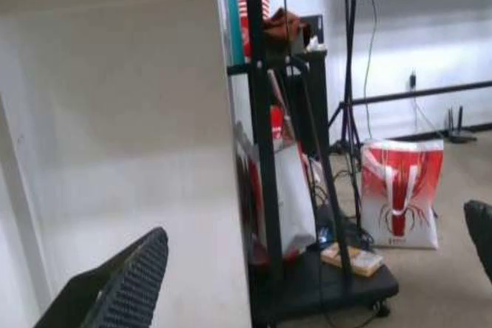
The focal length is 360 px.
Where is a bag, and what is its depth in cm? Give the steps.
Position in the image: (400, 171)
Edge pixels: (362, 194), (435, 194)
Span in the image = 435 − 362 = 73 px
True span ≈ 26.4 cm
Distance = focal length × true span / span in the image = 360 × 26.4 / 73 = 130.2 cm
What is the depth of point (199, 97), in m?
0.788
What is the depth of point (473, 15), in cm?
294.5
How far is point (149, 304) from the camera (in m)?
0.106
